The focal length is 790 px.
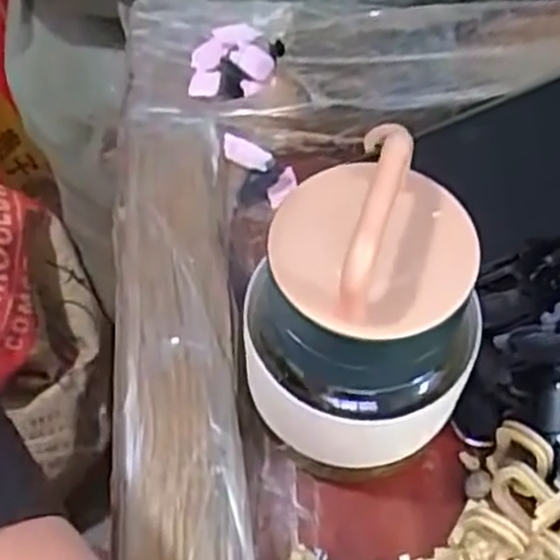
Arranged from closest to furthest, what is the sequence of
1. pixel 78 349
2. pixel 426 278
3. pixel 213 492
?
pixel 426 278 < pixel 213 492 < pixel 78 349

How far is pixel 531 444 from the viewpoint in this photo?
28.8 centimetres

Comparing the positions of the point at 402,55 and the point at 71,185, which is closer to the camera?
the point at 402,55

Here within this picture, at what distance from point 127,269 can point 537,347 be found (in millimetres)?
166

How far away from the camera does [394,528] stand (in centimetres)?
28.9

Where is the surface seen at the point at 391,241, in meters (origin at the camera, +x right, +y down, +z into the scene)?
(0.032, -0.011, 0.224)

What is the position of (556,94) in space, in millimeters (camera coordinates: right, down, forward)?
(127, -85, 359)

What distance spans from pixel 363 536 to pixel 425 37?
231 millimetres

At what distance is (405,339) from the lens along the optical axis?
8.49 inches

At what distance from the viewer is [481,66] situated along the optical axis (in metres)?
0.367

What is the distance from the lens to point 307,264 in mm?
222

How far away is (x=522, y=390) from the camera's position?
29.8 centimetres

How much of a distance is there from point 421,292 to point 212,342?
118mm

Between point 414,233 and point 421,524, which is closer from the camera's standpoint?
point 414,233

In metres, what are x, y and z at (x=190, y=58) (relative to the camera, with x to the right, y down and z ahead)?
(-0.044, -0.109, 0.386)

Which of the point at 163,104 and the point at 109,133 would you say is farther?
the point at 109,133

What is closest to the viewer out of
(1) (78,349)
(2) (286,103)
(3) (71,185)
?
(2) (286,103)

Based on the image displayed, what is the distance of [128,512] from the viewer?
0.280m

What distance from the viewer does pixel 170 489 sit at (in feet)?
0.929

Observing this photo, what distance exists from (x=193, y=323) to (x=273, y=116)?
11.3 cm

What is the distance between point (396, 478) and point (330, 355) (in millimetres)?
94

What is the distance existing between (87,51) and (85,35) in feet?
0.137

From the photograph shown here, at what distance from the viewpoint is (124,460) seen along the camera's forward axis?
28.8cm
